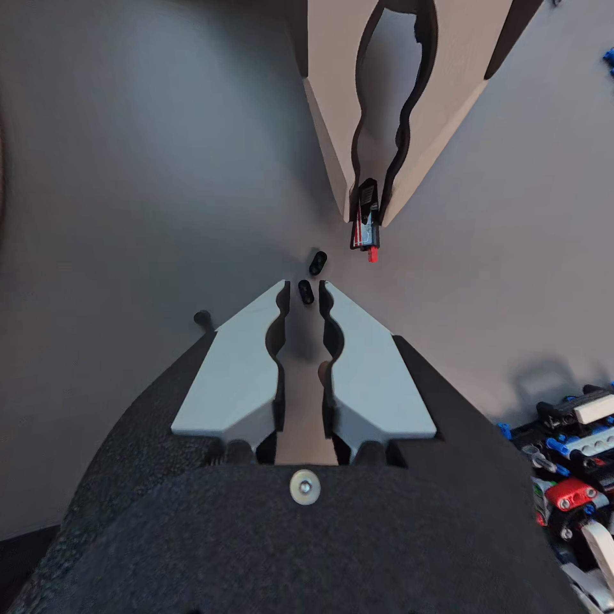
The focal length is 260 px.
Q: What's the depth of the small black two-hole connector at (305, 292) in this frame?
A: 156 millimeters.
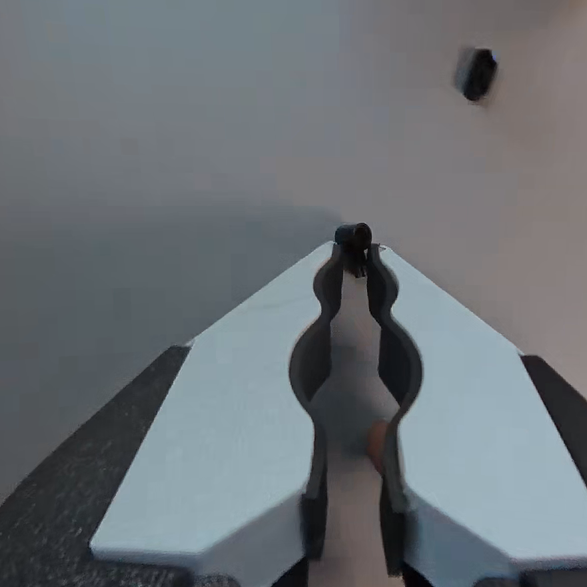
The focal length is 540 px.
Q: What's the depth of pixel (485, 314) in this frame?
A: 153 millimeters.
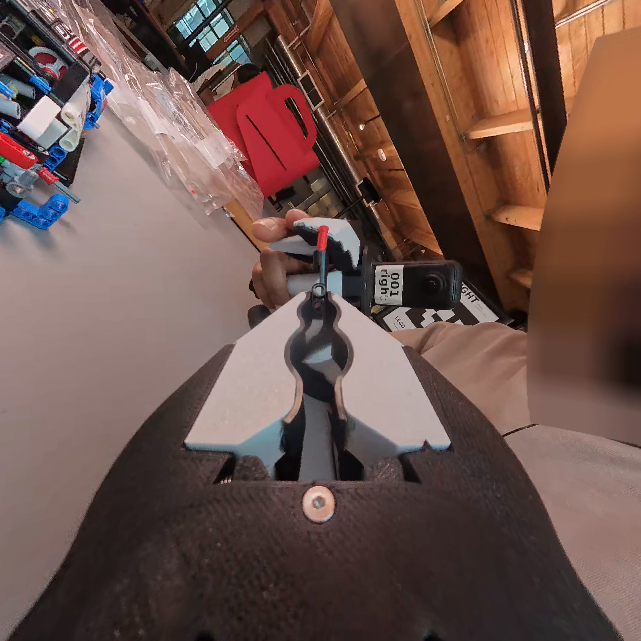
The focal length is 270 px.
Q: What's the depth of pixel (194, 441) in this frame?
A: 65 millimeters.
